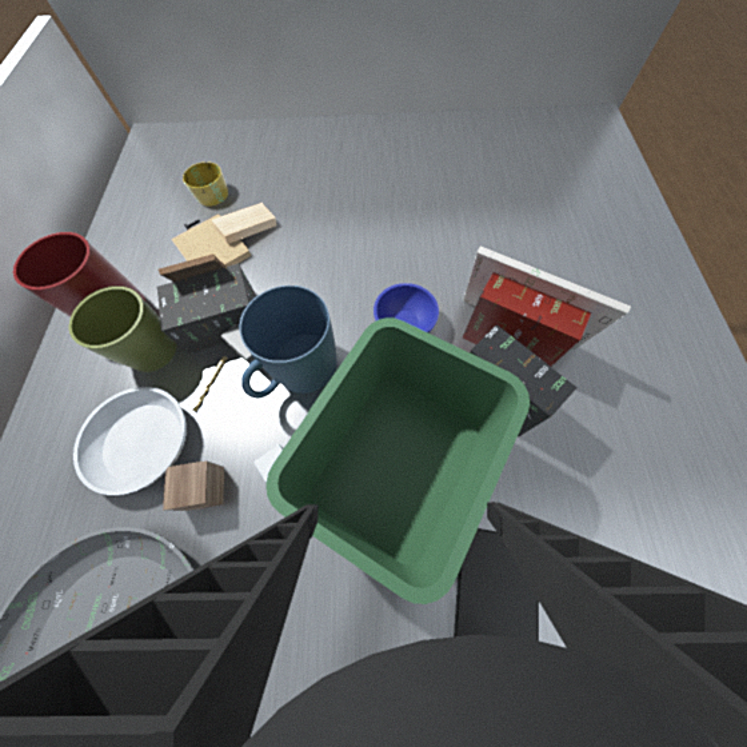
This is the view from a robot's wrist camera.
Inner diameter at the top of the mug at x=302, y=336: 3 inches
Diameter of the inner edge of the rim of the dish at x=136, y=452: 4 inches
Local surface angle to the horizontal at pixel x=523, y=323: 89 degrees
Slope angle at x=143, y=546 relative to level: 35 degrees
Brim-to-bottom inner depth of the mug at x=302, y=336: 4 inches
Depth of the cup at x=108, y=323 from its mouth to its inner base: 3 inches
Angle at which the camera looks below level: 67 degrees
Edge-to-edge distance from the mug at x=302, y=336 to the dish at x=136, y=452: 3 inches
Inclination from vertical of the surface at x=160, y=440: 90 degrees
